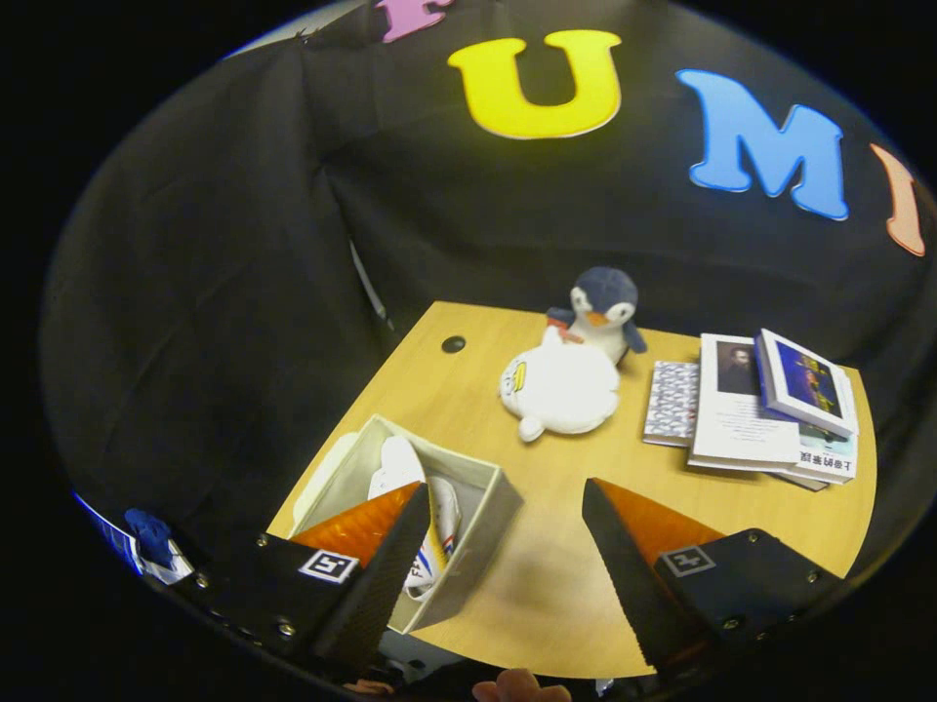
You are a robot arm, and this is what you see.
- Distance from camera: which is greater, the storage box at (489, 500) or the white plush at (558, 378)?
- The white plush sits farther back.
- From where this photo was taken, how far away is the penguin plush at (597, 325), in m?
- That's 0.473m.
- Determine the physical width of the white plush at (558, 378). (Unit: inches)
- roughly 7.0in
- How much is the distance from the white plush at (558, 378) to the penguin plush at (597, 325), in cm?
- ~11.5cm
